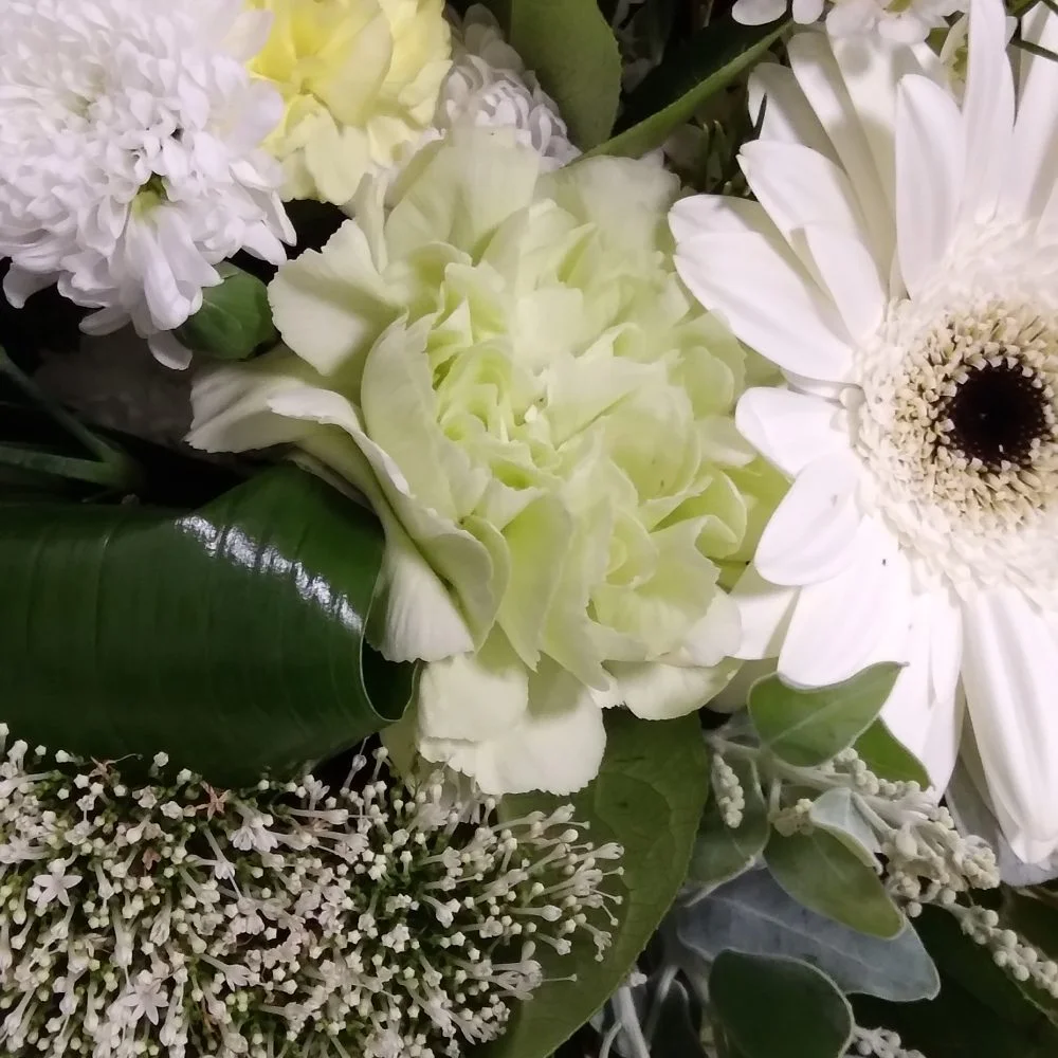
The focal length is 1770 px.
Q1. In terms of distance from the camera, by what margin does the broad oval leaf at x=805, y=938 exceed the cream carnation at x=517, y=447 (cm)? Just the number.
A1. 3.2

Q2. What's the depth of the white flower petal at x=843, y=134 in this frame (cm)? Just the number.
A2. 21.0

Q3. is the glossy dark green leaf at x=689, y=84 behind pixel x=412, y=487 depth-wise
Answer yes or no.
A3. Yes.

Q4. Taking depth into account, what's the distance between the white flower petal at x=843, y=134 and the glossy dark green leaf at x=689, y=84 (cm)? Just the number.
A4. 2.0

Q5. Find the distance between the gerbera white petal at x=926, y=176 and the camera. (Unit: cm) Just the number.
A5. 20.5

